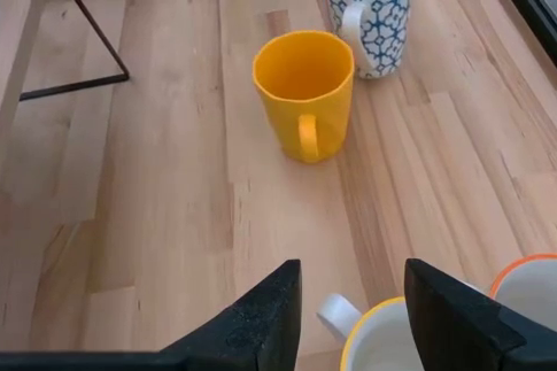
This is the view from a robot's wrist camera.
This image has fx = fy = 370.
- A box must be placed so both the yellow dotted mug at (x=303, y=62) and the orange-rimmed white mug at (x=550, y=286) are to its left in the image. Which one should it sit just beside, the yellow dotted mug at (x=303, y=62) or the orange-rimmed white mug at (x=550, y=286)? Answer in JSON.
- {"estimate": "the orange-rimmed white mug"}
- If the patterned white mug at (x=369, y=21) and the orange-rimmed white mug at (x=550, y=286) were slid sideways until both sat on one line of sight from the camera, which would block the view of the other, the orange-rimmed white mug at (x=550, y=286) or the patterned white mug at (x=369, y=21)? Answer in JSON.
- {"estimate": "the orange-rimmed white mug"}
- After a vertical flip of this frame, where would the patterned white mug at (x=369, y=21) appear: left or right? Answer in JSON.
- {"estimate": "right"}
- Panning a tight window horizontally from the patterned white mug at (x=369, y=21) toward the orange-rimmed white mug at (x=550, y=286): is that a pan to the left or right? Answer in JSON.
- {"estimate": "right"}
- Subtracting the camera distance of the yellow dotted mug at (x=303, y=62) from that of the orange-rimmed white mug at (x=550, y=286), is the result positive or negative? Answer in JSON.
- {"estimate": "negative"}
